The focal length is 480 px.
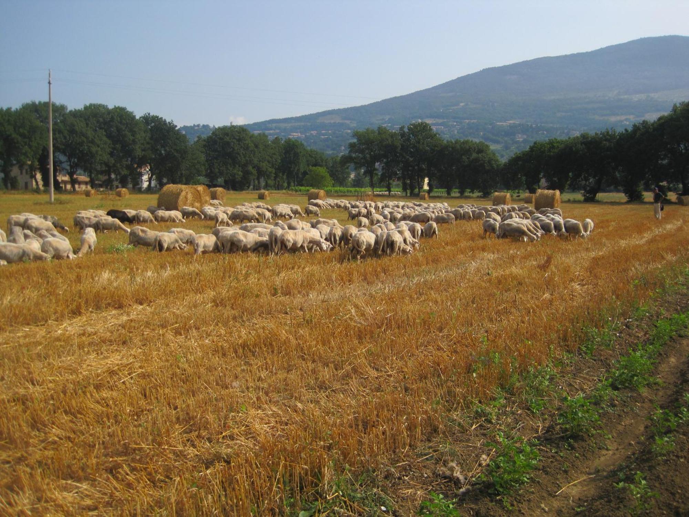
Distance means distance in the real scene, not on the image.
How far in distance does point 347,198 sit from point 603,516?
5624 centimetres

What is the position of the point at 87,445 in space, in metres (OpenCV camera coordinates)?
(-2.35, 1.71, 4.35)

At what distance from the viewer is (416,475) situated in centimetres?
423

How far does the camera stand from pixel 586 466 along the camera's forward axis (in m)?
4.46

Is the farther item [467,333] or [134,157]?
[134,157]

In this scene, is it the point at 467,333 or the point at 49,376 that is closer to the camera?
the point at 49,376

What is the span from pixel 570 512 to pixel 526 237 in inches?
622

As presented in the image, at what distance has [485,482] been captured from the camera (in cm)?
420

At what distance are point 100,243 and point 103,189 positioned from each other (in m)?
67.6

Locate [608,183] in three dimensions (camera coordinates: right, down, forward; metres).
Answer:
(34.34, -9.79, 61.88)

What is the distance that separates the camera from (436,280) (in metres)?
10.6

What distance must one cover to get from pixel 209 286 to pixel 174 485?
251 inches

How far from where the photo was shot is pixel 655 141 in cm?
5478

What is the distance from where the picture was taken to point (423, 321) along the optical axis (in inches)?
302

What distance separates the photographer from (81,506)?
144 inches

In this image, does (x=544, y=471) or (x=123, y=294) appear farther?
(x=123, y=294)

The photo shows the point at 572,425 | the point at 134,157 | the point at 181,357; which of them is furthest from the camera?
the point at 134,157

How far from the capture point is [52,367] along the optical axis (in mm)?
5828

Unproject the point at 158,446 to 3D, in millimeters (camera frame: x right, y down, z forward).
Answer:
(-1709, 1722, 4367)

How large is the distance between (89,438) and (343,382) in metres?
2.70

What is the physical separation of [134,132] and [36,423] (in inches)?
3208

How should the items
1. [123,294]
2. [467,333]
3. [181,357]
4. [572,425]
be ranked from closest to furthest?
[572,425], [181,357], [467,333], [123,294]

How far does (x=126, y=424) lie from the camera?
466 cm
